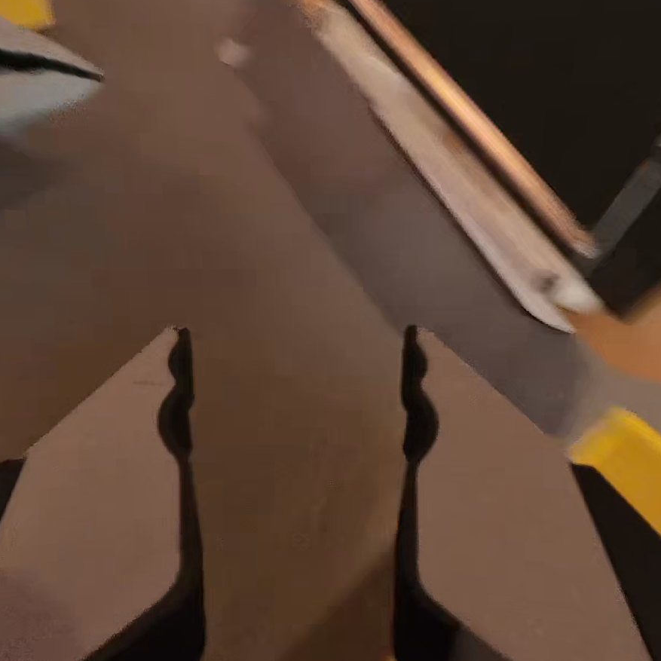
nearer item, pixel <503, 631> vs pixel <270, 472>: pixel <503, 631>
pixel <251, 601> or pixel <188, 312> in front: pixel <251, 601>
depth to pixel <373, 460>: 33.6 cm
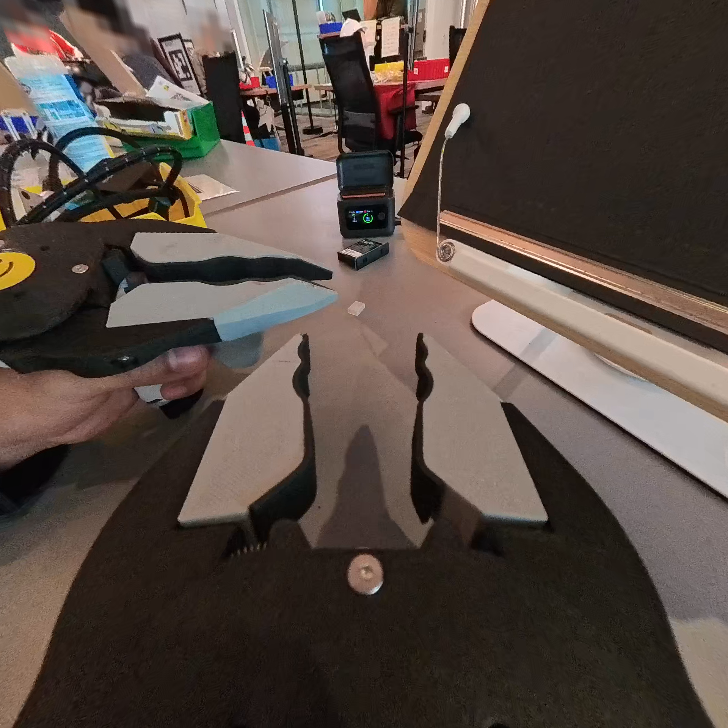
nearer item, pixel <647, 340> vs pixel <152, 433>: pixel <647, 340>
pixel <338, 316> or pixel <47, 132> in front: pixel <338, 316>
depth to pixel <419, 236>: 22.2 cm
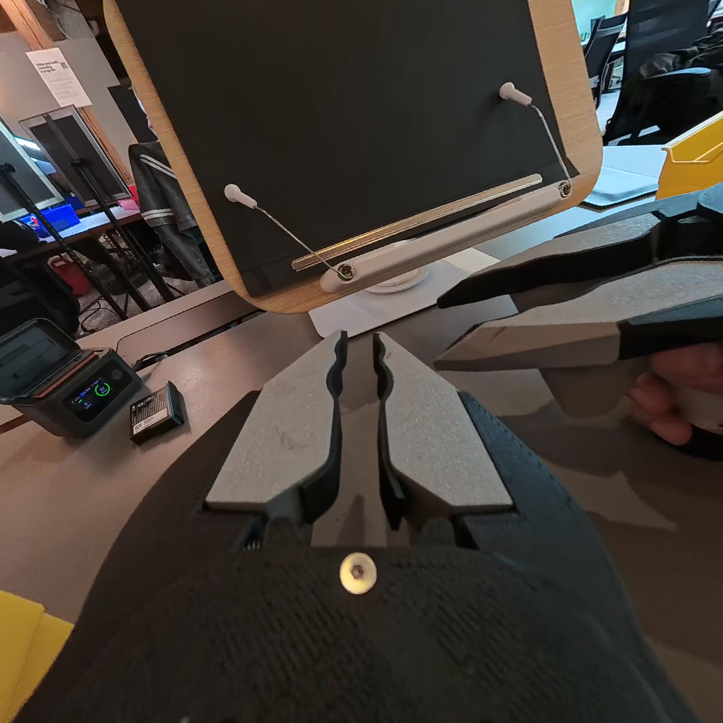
nearer item, pixel <88, 184> vs pixel <58, 279>: pixel <88, 184>
pixel <40, 314> or pixel <157, 241> in front: pixel <40, 314>
depth to pixel <99, 652>: 4.5 cm
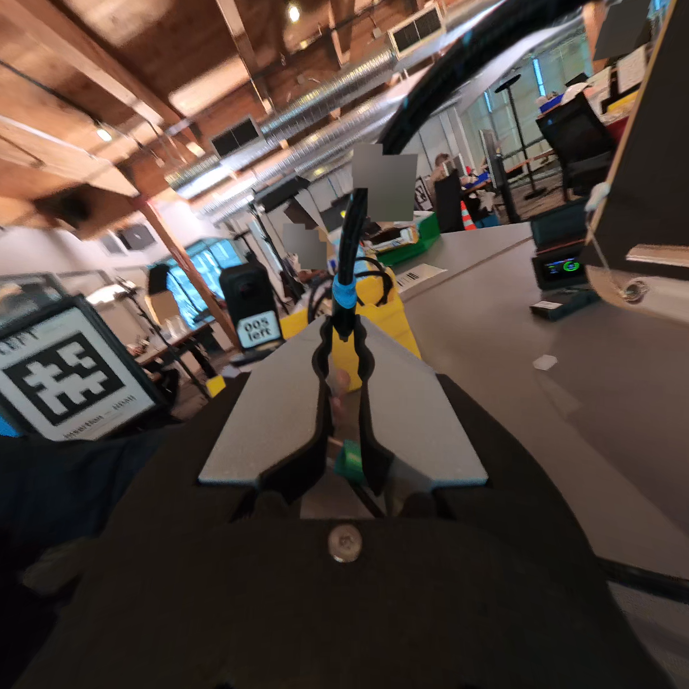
nearer item, pixel <409, 404> vs pixel <171, 48>: pixel <409, 404>
pixel <80, 168> or pixel <624, 252> in front: pixel <624, 252>
depth to pixel <230, 370>: 23.4 cm
